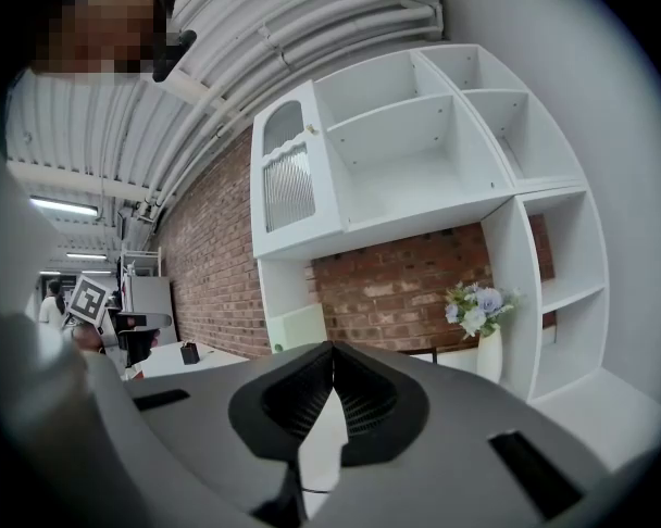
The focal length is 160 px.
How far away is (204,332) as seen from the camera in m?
1.294

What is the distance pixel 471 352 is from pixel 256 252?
2.665 feet

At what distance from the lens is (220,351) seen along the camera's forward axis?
111.3 centimetres

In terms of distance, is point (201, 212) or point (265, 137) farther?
point (201, 212)

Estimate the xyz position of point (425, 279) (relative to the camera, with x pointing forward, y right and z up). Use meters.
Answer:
(0.585, 0.369, -0.062)

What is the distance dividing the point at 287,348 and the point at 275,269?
264 mm

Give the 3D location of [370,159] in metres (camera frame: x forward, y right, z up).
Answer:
(0.569, 0.154, 0.411)

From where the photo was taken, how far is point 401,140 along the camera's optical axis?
47.4cm

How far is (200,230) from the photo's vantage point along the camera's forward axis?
135.6cm

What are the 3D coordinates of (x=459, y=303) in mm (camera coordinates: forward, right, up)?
(388, 364, -114)

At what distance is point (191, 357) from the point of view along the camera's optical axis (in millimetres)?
845

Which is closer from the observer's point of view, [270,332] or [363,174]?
[270,332]

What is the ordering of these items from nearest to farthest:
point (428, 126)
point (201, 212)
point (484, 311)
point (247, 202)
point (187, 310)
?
point (484, 311) < point (428, 126) < point (247, 202) < point (201, 212) < point (187, 310)

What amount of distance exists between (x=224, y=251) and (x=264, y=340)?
0.728m

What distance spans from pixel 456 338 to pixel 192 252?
7.094 feet

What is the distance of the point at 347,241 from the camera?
0.491m

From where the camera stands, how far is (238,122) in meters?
1.117

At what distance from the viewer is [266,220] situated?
488 millimetres

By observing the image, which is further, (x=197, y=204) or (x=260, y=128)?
(x=197, y=204)

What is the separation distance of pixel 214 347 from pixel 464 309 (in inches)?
69.26

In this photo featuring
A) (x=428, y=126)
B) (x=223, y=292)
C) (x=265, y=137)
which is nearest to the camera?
(x=428, y=126)

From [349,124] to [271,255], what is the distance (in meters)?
0.471

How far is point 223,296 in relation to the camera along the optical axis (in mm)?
1133
